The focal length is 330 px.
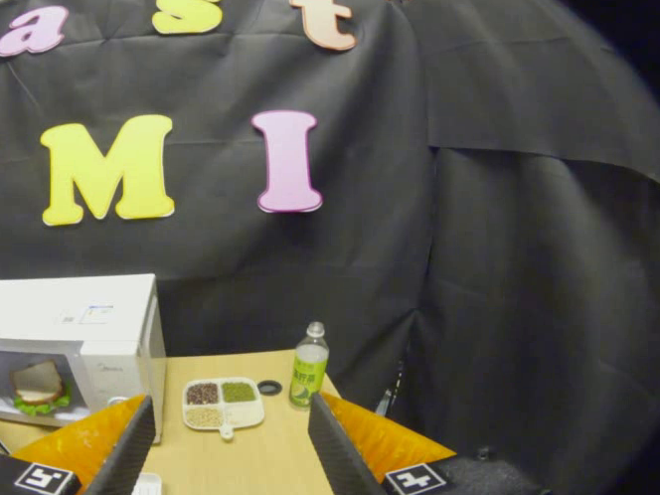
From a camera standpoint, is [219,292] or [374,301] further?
[374,301]

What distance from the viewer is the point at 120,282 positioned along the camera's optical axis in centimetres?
53.4

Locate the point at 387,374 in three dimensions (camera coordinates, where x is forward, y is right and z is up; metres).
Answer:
(1.052, 0.233, -0.493)

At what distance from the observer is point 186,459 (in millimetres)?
374

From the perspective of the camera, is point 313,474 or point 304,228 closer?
point 313,474

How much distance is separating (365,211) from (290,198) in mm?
216

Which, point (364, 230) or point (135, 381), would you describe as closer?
point (135, 381)

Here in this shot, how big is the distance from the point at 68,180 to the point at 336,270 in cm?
77.3

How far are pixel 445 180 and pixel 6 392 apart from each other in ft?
4.036

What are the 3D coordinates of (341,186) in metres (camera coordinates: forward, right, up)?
(0.850, 0.037, 0.185)

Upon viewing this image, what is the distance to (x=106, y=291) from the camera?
18.89 inches

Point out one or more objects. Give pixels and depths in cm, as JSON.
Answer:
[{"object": "microwave", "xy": [60, 334], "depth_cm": 30.7}, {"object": "sandwich", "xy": [38, 387], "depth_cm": 34.6}, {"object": "divided snack dish", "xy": [223, 403], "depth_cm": 53.8}]

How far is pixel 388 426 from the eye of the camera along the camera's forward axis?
0.354 feet

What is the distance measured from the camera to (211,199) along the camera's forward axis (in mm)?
742

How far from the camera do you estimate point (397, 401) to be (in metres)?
1.065

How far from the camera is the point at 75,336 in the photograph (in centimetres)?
31.4

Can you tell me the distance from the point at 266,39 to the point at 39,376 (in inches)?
42.93

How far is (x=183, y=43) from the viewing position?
62.3 centimetres
